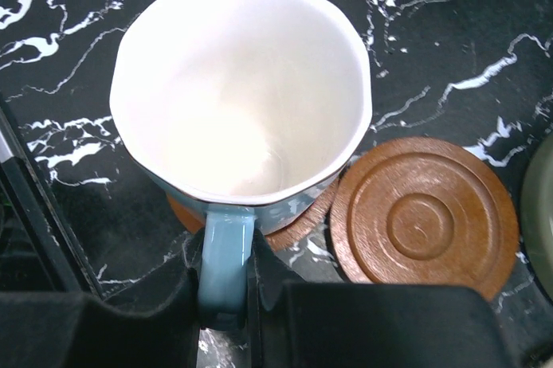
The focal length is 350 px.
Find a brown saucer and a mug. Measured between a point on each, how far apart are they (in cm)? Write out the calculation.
Brown saucer: pixel (425, 221), depth ≈ 21.0 cm
Mug: pixel (241, 101), depth ≈ 15.5 cm
Difference in the image plane ≈ 12.5 cm
Depth difference = 21.0 - 15.5 = 5.5 cm
Straight-line distance = sqrt(difference in the image plane^2 + depth difference^2) = sqrt(12.5^2 + 5.5^2) = 13.7 cm
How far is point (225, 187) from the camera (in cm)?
16.4
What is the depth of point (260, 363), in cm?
6.0
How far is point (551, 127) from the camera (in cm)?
22.3
